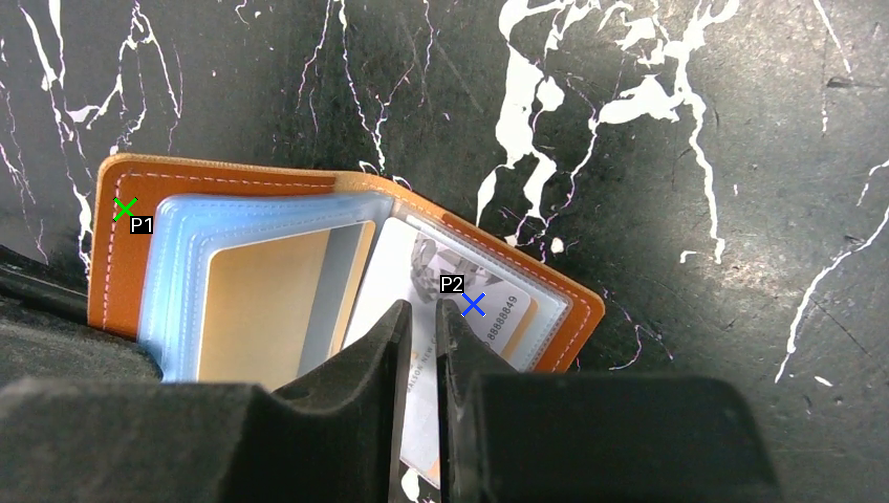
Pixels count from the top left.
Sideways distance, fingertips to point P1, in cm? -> 6.3 cm to the left.
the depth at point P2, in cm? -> 14.7 cm.
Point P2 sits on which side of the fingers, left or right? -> Right.
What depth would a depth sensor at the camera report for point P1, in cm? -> 9.9 cm.
